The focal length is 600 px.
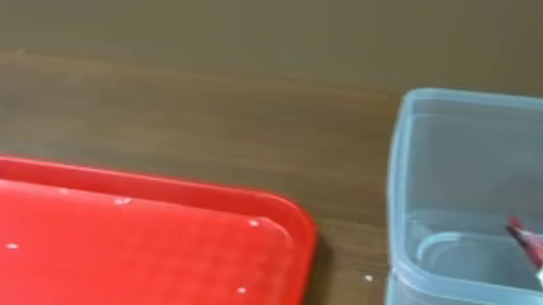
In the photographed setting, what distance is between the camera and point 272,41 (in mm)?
628

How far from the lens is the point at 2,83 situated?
0.640 meters

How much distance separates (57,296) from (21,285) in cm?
2.7

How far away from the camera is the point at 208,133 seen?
1.794ft

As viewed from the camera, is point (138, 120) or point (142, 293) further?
point (138, 120)

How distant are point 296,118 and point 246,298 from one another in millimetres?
242

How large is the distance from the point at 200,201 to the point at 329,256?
0.342 ft

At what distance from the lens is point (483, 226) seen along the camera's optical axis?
409mm

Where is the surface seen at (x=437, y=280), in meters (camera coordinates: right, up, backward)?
(0.064, -0.049, -0.228)

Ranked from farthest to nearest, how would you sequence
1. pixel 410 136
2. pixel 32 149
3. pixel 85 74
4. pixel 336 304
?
1. pixel 85 74
2. pixel 32 149
3. pixel 336 304
4. pixel 410 136

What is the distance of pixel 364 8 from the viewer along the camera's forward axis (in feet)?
1.918

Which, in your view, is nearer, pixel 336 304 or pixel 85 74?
pixel 336 304

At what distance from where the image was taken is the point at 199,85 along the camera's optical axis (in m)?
0.635

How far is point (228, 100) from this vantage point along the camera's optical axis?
23.77 inches

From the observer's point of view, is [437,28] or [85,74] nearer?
[437,28]

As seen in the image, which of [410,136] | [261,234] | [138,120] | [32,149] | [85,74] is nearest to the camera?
[410,136]

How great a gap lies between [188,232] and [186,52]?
0.985ft

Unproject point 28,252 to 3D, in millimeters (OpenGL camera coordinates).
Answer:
(-159, -66, -397)

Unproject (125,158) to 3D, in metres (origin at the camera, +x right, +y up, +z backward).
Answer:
(-0.122, -0.005, -0.506)

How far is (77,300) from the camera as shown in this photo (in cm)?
36.1

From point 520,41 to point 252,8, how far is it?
26.8cm

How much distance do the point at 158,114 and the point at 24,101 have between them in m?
0.140

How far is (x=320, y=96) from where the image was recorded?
61.2cm
